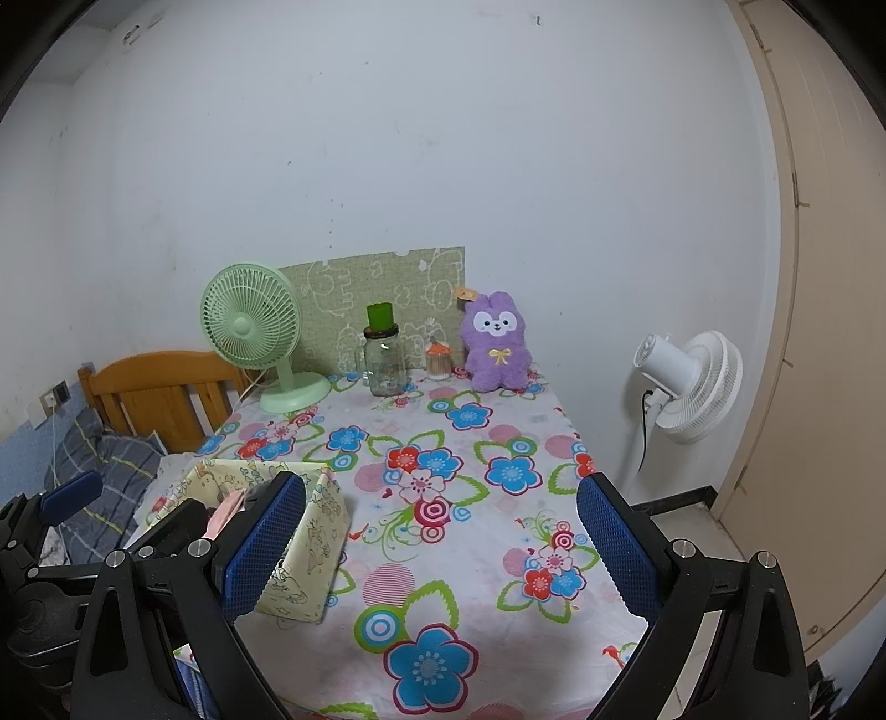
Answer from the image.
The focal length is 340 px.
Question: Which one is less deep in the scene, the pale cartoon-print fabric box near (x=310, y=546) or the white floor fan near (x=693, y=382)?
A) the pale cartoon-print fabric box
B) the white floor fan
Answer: A)

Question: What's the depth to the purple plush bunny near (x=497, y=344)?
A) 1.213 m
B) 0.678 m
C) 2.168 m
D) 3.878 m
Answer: B)

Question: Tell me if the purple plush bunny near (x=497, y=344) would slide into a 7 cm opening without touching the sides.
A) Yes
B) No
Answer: B)

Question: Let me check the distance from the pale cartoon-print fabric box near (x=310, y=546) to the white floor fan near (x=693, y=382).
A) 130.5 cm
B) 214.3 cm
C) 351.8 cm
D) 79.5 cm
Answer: D)

